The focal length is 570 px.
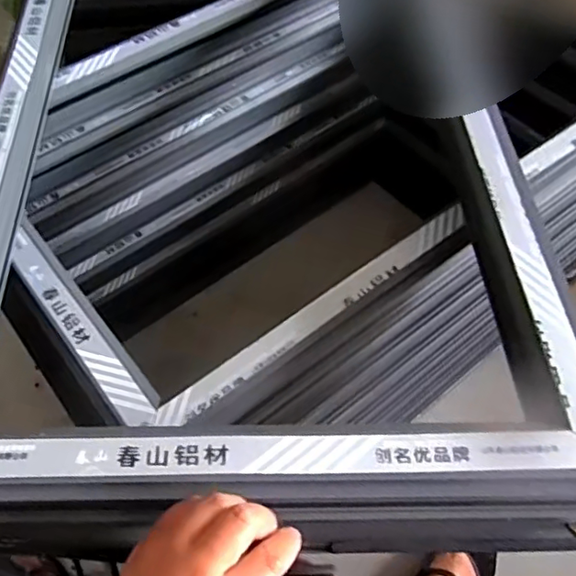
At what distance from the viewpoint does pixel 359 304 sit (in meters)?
0.53

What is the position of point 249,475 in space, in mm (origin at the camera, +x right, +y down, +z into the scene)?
(-26, 119, 356)

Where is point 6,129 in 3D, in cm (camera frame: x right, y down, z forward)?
(-26.8, -14.9, 51.5)

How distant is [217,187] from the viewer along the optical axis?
101.7 centimetres

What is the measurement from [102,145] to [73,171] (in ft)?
0.18

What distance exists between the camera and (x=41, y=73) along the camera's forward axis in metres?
0.57

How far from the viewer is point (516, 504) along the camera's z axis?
1.277ft

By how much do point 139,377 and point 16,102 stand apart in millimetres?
301

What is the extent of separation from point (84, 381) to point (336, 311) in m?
0.23

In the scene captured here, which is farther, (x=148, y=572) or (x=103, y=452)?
(x=103, y=452)

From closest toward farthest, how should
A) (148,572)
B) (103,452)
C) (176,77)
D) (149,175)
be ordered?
(148,572)
(103,452)
(176,77)
(149,175)

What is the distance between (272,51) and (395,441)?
70.7 cm

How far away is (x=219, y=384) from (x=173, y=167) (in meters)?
0.53

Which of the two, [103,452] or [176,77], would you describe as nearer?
[103,452]

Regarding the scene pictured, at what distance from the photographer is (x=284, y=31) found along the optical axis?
88.6 centimetres

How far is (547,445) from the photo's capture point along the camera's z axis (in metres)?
0.38

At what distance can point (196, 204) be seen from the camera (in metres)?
1.00

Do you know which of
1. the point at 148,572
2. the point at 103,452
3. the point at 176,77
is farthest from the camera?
the point at 176,77

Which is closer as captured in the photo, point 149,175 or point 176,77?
point 176,77

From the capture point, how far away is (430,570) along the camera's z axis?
856 mm

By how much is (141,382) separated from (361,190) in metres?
0.93

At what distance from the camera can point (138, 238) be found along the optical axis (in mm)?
952

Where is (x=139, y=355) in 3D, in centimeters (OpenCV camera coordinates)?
(-28.4, 12.8, 104.0)
